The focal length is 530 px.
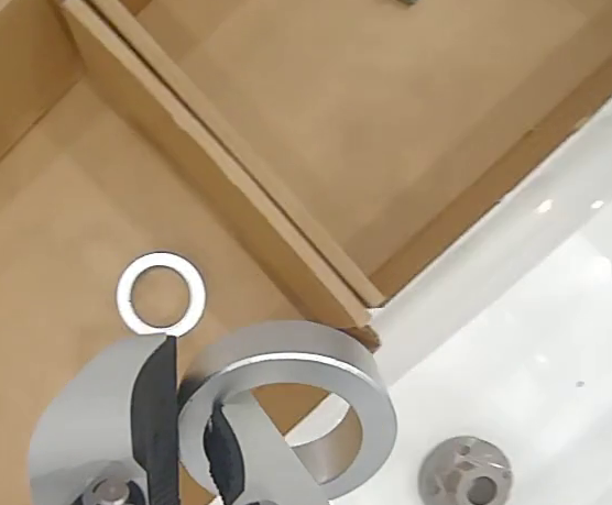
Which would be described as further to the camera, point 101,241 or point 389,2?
point 389,2

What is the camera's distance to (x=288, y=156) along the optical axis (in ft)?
1.097

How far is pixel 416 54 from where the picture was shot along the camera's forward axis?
356mm

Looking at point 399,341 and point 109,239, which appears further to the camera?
point 399,341

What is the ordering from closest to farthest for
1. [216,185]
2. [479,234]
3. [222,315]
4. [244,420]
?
[244,420]
[216,185]
[222,315]
[479,234]

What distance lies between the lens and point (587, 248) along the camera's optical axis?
368 millimetres

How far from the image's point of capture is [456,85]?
359 millimetres

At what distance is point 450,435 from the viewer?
33.5 cm

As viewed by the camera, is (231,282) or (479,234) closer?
(231,282)

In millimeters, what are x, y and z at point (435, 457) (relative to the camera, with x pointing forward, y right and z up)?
(327, 81, -124)

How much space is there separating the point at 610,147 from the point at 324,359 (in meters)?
0.324

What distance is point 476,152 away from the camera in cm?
35.6

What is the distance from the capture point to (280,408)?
0.255m

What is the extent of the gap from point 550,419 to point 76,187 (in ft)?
1.064

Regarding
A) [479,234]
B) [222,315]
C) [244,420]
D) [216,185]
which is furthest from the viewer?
[479,234]

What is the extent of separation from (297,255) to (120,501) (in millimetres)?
190

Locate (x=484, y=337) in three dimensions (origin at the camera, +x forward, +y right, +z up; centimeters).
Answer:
(34.7, 10.8, -5.3)

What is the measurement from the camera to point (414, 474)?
0.328m

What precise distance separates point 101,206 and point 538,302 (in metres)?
0.270

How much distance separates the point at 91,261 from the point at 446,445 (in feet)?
0.798

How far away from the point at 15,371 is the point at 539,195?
1.089ft

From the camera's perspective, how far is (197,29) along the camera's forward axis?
331 mm

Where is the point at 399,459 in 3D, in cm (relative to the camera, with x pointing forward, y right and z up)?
(32.6, 6.0, -12.7)
